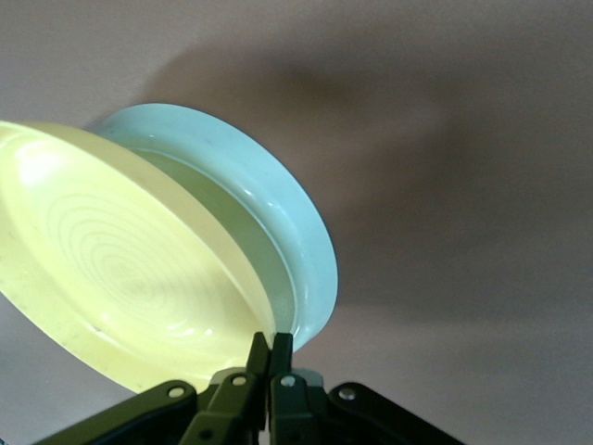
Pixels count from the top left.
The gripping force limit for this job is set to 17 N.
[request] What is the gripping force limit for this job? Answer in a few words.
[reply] 17 N
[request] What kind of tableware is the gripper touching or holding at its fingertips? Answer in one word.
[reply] Plates
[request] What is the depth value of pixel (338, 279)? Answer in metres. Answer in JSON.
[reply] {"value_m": 0.196}
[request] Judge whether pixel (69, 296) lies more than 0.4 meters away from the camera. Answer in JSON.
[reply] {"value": false}
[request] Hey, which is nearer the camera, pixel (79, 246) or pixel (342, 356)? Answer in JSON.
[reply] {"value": "pixel (79, 246)"}
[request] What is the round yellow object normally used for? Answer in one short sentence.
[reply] It is normally used for holding or serving food.
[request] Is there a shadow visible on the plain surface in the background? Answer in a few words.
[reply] Yes, there is.
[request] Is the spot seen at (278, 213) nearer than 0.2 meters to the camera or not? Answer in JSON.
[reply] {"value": true}
